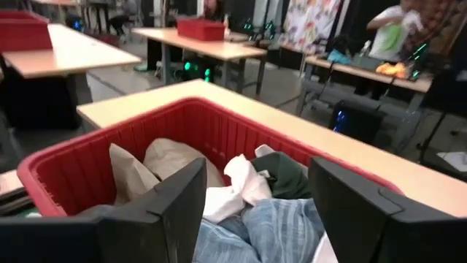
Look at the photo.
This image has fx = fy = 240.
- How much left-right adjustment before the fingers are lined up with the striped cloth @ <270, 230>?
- Roughly 4.1 cm right for the striped cloth @ <270, 230>.
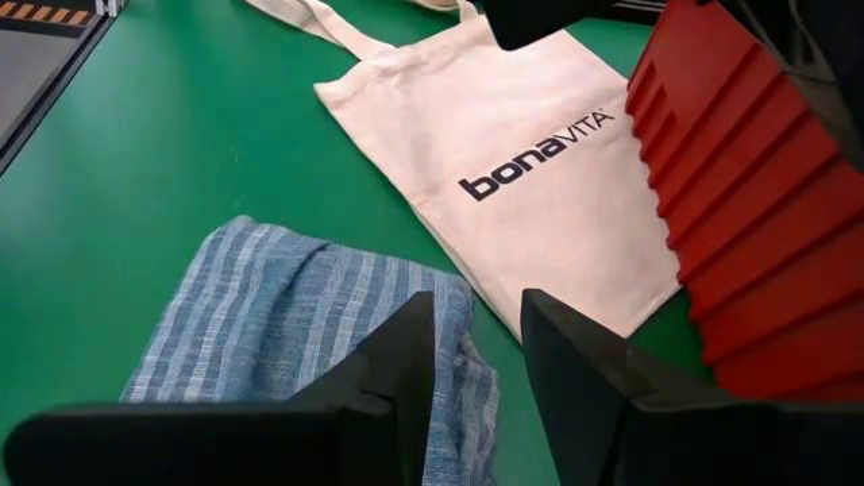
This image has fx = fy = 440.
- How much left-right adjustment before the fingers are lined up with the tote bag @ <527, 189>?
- Roughly 7.1 cm right for the tote bag @ <527, 189>.
